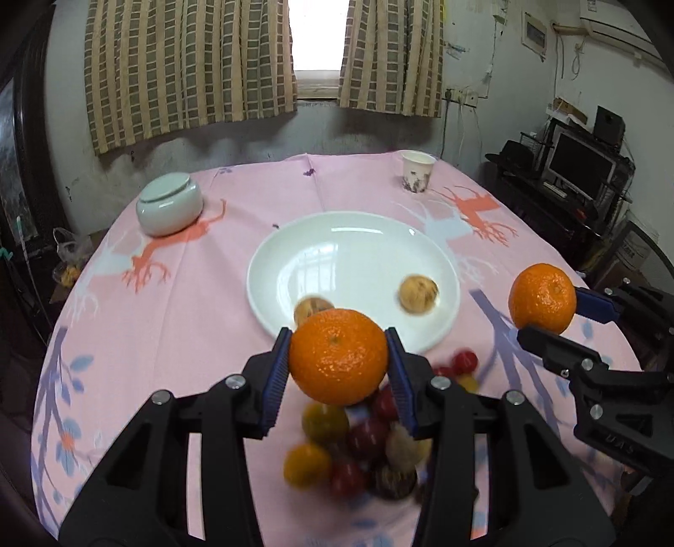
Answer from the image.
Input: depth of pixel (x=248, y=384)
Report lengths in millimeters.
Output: 75
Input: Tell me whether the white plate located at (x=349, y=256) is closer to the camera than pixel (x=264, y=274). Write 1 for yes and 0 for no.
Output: 0
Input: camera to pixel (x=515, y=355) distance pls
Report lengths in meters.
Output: 0.25
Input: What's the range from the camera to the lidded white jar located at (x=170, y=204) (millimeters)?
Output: 371
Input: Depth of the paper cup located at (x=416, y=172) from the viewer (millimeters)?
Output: 485
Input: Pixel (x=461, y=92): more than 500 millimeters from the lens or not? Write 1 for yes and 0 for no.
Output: 1
